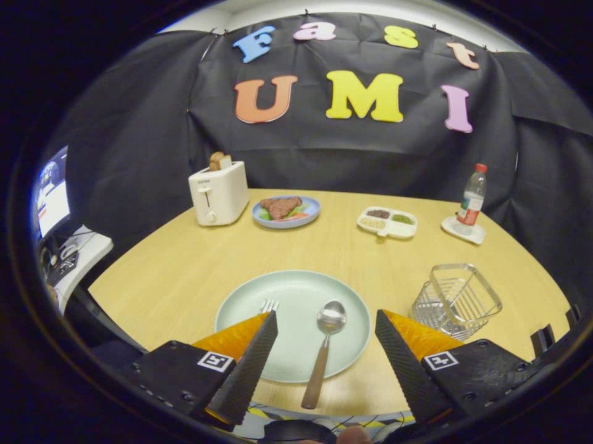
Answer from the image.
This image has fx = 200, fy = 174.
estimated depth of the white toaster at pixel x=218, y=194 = 0.48 metres.
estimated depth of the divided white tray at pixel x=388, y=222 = 0.48 metres.
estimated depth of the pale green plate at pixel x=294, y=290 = 0.29 metres.
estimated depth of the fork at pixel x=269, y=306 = 0.26 metres.
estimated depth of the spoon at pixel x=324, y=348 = 0.19 metres.
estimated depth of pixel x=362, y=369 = 0.16 metres.
